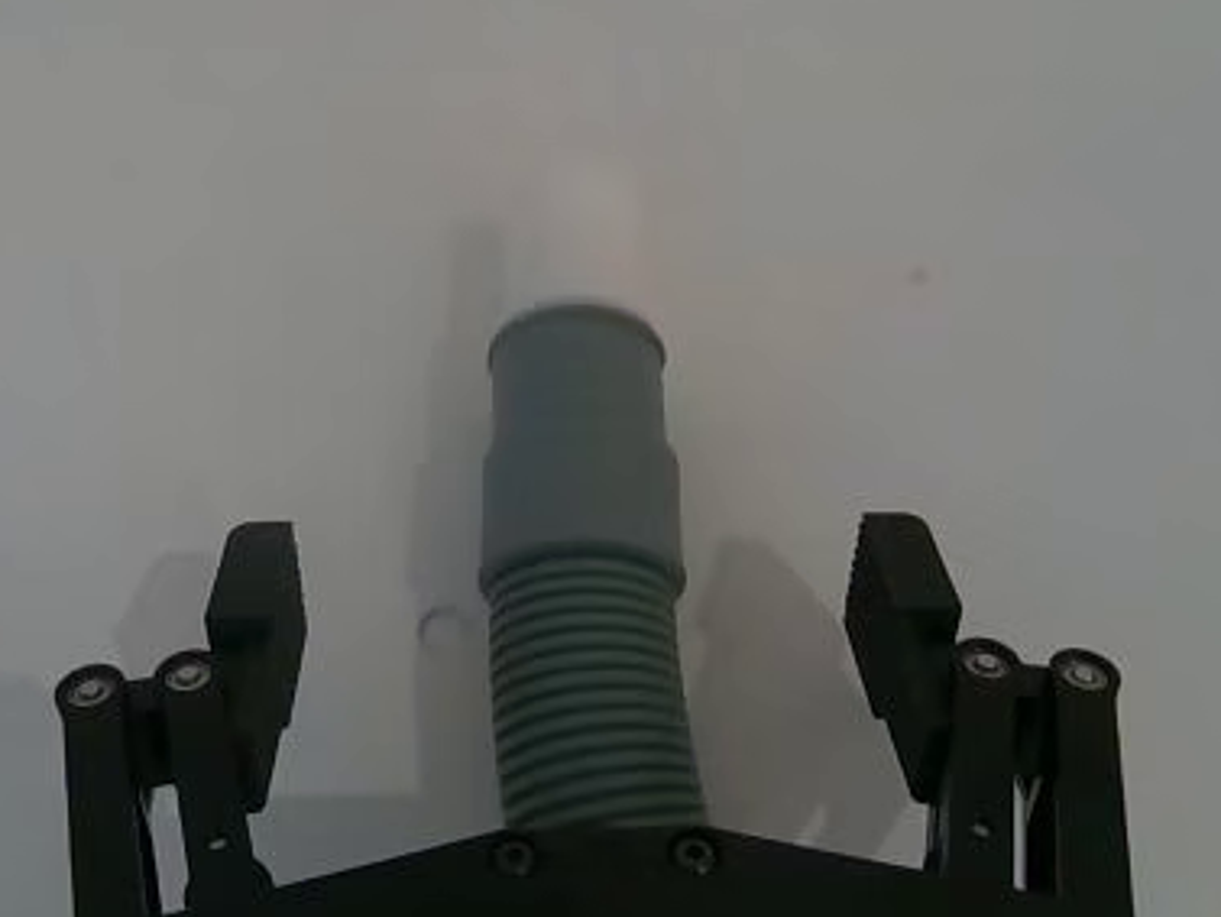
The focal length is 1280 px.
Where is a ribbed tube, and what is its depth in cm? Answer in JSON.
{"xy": [587, 695], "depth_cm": 14.6}
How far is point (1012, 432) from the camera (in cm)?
17.7
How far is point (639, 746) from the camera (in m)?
0.144
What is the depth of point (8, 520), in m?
0.180
